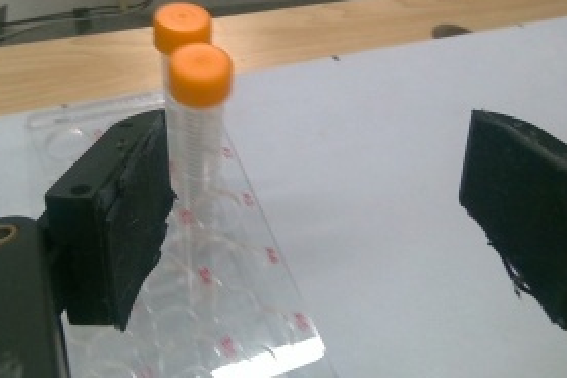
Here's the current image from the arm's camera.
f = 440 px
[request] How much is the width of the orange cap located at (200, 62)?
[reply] 19 millimeters.
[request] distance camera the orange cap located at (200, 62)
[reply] 142 millimeters.
